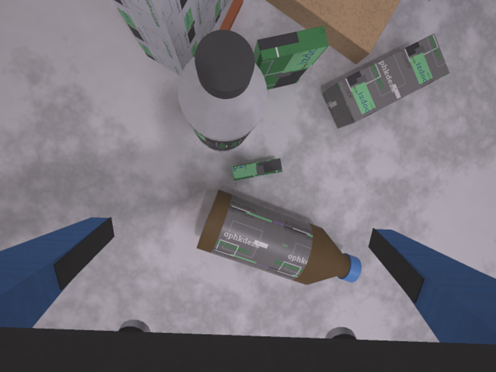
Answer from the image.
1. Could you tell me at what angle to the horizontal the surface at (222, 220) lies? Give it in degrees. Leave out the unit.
16
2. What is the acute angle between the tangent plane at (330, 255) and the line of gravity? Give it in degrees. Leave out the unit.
54
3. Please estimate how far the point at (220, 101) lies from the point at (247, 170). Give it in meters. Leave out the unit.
0.131
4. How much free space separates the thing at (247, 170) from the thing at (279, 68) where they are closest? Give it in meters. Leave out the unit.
0.081
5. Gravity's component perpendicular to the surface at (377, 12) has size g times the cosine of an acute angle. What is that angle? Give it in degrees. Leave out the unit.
0
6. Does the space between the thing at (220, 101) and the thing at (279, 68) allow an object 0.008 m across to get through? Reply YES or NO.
YES
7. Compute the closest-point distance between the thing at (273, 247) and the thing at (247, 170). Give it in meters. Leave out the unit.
0.016
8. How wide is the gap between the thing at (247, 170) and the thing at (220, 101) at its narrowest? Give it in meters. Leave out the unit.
0.019
